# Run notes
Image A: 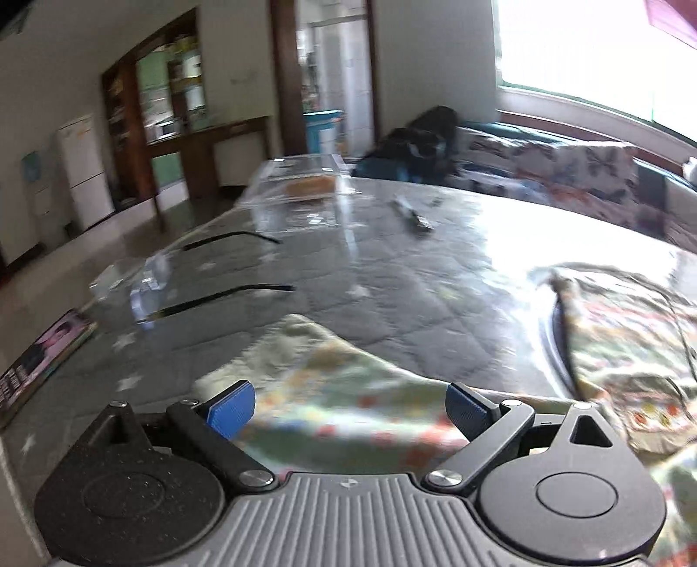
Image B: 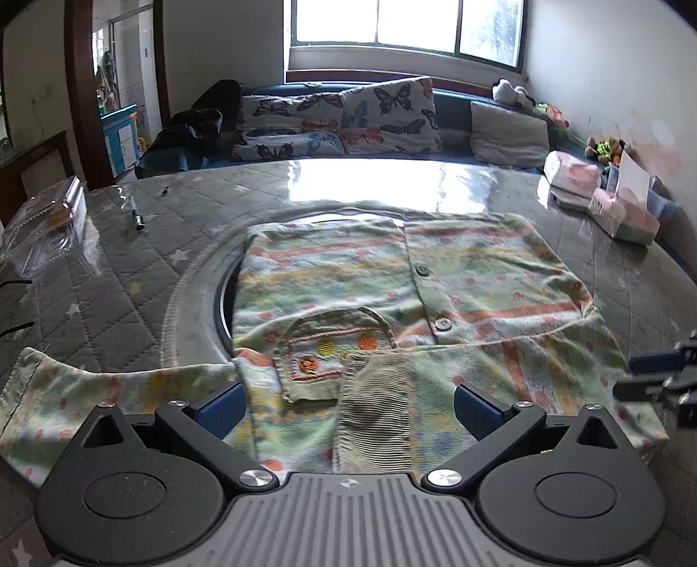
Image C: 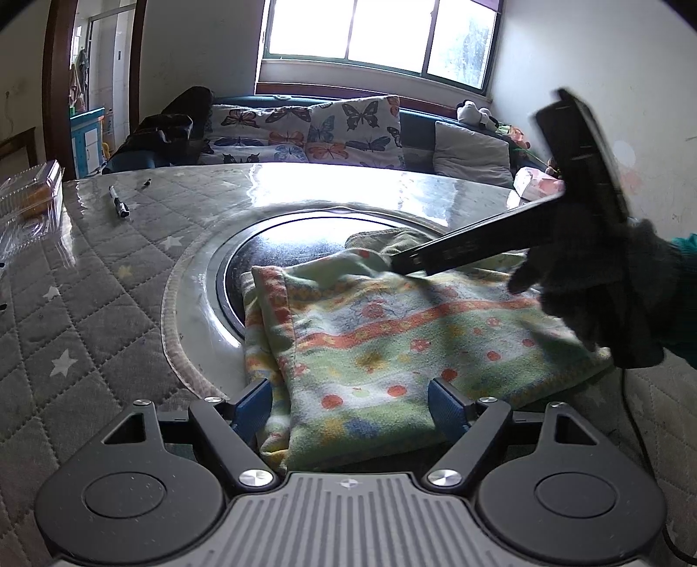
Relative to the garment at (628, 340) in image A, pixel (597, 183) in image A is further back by 110.3 cm.
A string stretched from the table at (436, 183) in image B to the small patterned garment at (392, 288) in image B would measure 27.4 cm.
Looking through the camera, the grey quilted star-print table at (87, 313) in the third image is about 18.6 cm away.
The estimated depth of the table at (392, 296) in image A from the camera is 27.7 cm.
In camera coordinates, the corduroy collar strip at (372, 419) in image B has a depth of 16.7 cm.
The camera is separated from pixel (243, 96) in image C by 159.2 cm.
